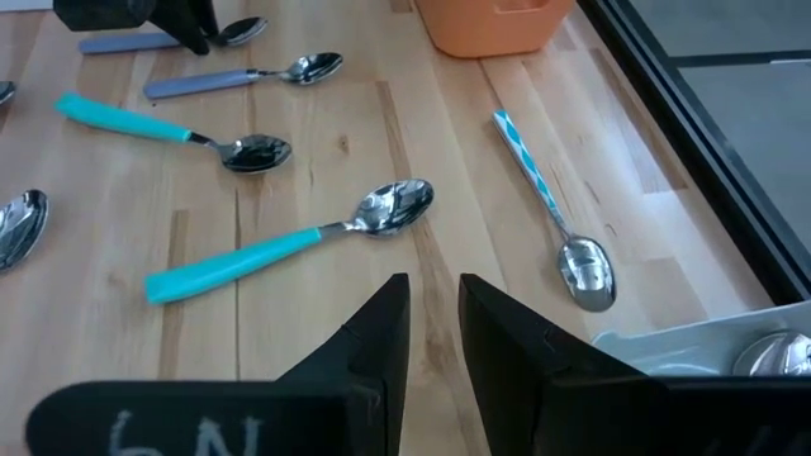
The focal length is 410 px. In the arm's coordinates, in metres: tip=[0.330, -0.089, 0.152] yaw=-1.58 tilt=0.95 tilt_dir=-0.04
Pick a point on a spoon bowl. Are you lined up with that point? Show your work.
Spoon bowl: pixel (23, 214)
Spot straight below the gripper: (408, 404)
Error right in the image ≈ -0.250 m
Error up in the image ≈ 0.107 m
Image right, in the arm's axes = (cos(yaw), sin(yaw)) = (cos(-1.58), sin(-1.58)) = (-0.009, -1.000)
Image up, in the arm's axes = (-sin(yaw), cos(yaw)) = (1.000, -0.009)
Move = error right * image right + error up * image up = -0.250 * (-0.009, -1.000) + 0.107 * (1.000, -0.009) = (0.109, 0.249) m
Goal = tip + move = (0.330, -0.089) + (0.109, 0.249) = (0.439, 0.160) m
Length of the move = sqrt(0.109^2 + 0.249^2) = 0.272 m
Lined up (within 0.02 m)? 0.272 >= 0.02, so no
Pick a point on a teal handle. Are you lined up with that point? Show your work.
Teal handle: pixel (193, 279)
Spot straight below the gripper: (408, 404)
Error right in the image ≈ -0.134 m
Error up in the image ≈ 0.067 m
Image right, in the arm's axes = (cos(yaw), sin(yaw)) = (cos(-1.58), sin(-1.58)) = (-0.009, -1.000)
Image up, in the arm's axes = (-sin(yaw), cos(yaw)) = (1.000, -0.009)
Move = error right * image right + error up * image up = -0.134 * (-0.009, -1.000) + 0.067 * (1.000, -0.009) = (0.068, 0.133) m
Goal = tip + move = (0.330, -0.089) + (0.068, 0.133) = (0.398, 0.044) m
Length of the move = sqrt(0.068^2 + 0.133^2) = 0.149 m
Lined up (within 0.02 m)? 0.149 >= 0.02, so no
